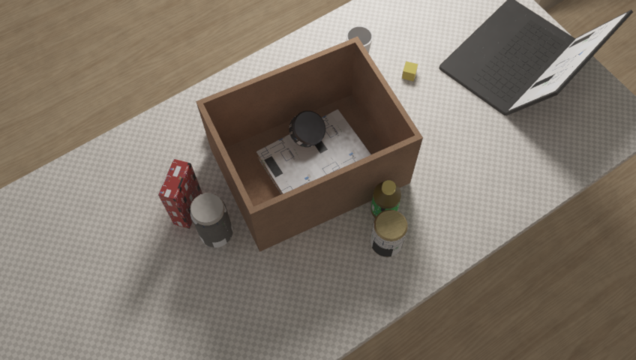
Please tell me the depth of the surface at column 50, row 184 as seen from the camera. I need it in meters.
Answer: roughly 1.59 meters
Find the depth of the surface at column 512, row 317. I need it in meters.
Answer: roughly 2.09 meters
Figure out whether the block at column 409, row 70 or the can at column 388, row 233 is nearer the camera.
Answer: the can
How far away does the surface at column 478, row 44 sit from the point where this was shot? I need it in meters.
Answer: roughly 1.75 meters
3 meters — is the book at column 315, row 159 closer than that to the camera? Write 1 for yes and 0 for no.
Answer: 1
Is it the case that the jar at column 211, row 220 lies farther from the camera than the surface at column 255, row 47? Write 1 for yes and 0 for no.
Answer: 0
